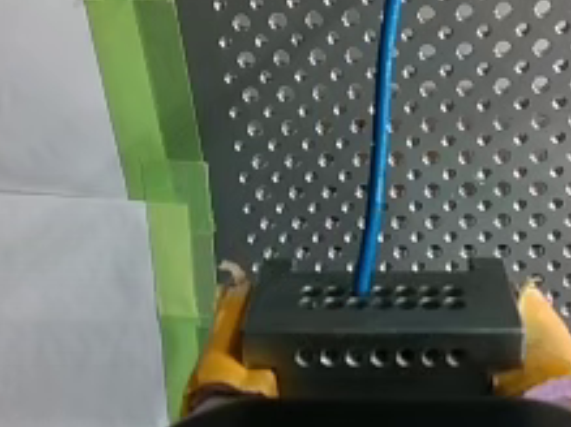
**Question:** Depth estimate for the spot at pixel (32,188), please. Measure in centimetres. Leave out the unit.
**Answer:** 50.2

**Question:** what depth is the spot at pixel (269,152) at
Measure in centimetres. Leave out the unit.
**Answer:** 45.8

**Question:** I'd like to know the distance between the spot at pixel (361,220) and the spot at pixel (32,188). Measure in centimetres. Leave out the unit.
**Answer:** 20.3

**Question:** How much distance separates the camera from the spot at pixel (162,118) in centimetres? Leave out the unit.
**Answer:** 46.2

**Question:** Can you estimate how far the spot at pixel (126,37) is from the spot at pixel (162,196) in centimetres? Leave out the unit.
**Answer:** 9.6

